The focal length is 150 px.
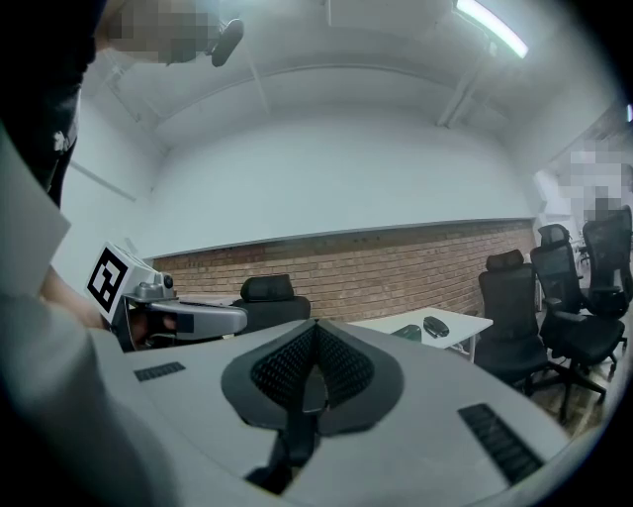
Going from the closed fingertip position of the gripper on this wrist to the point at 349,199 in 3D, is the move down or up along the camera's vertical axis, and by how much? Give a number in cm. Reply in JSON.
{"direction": "up", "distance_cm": 43.1}

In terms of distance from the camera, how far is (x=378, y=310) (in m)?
1.036

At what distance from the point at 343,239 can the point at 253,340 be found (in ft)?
3.712

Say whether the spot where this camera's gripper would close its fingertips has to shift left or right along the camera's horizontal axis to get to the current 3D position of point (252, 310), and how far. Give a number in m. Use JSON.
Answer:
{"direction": "left", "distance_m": 0.401}

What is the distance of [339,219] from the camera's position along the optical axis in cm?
105.5

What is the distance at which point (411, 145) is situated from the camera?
1186 millimetres

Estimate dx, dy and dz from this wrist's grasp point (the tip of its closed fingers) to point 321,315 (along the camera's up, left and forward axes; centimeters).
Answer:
(-43.3, -3.4, 94.7)

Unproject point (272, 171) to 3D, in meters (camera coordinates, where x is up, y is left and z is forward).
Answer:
(0.666, 0.391, 1.164)

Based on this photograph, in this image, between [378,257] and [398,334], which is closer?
[398,334]

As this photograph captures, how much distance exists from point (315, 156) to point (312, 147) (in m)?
0.135

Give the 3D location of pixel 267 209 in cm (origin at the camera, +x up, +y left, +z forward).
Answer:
(31.0, 39.0, 109.6)

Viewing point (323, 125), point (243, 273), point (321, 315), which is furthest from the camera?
point (323, 125)

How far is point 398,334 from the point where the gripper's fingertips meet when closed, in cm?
60.2

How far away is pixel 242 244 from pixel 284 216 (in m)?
0.389

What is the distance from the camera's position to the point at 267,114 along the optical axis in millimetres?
1361

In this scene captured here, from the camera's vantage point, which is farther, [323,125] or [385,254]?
[323,125]

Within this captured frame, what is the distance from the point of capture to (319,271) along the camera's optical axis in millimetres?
1125

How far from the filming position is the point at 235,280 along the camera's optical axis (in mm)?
1143

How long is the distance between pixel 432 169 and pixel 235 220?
1.820 meters

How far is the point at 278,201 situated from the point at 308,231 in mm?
341

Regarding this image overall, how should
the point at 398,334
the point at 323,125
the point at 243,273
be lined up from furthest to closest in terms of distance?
1. the point at 323,125
2. the point at 243,273
3. the point at 398,334

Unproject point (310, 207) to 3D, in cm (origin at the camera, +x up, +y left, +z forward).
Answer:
(31.4, 6.1, 108.3)

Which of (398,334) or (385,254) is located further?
(385,254)

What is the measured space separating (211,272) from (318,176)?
1.252 meters

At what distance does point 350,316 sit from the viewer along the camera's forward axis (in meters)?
1.040

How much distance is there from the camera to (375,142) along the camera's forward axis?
47.20 inches

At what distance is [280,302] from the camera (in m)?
0.870
